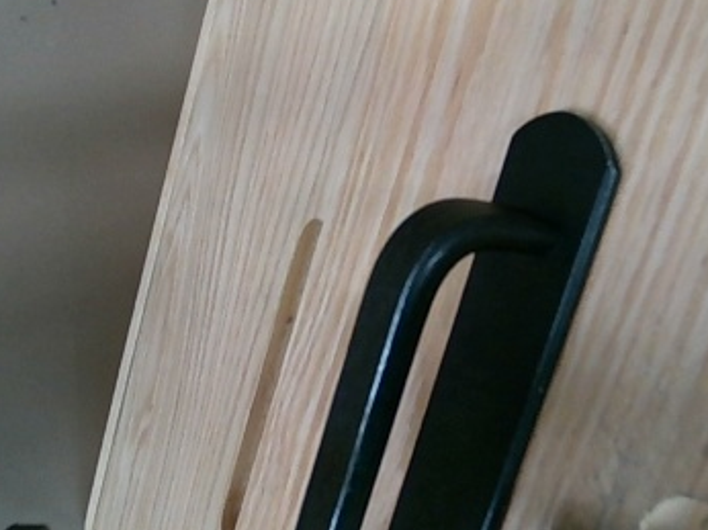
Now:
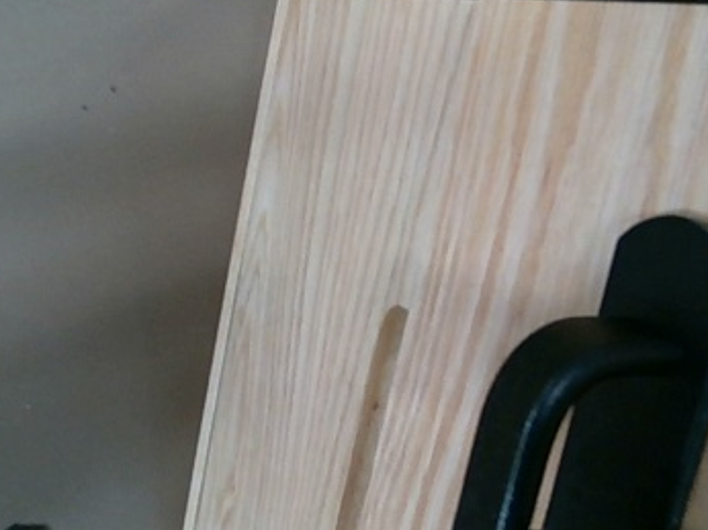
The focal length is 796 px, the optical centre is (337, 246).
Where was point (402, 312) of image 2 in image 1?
[318, 224]
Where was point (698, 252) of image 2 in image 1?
[579, 144]
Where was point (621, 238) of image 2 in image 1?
[515, 134]
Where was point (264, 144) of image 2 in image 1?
[203, 71]
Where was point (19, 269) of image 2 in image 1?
out of view
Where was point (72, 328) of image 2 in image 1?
out of view
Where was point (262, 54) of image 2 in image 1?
out of view
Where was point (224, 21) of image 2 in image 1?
out of view
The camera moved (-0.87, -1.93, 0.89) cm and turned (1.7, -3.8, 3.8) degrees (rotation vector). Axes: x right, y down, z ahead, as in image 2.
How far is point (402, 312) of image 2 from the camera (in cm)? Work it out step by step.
Match in image 1: (318, 224)
Lens distortion: small
With the camera's turn undone = (318, 224) rotated by (-1.7, 3.8, -3.8) degrees = (370, 247)
Disparity in y = 247 - 312 = -65 px
Pixels from centre = 247 - 246 = 1 px
Depth = (focal length * move down - pixels from centre * move ahead) / disparity = (796 * (-1.93) - 1 * 0.89) / (-65) = (-1536.28 - 0.89) / (-65) = -1537.17 / (-65) = 23.6 cm
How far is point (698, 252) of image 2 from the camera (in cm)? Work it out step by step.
Match in image 1: (579, 144)
Lens distortion: small
With the camera's turn undone = (579, 144) rotated by (-1.7, 3.8, -3.8) degrees = (630, 148)
Disparity in y = 148 - 252 = -104 px
Pixels from centre = 148 - 246 = -98 px
Depth = (focal length * move down - pixels from centre * move ahead) / disparity = (796 * (-1.93) - (-98) * 0.89) / (-104) = (-1536.28 - (-87.22)) / (-104) = -1449.06 / (-104) = 13.9 cm
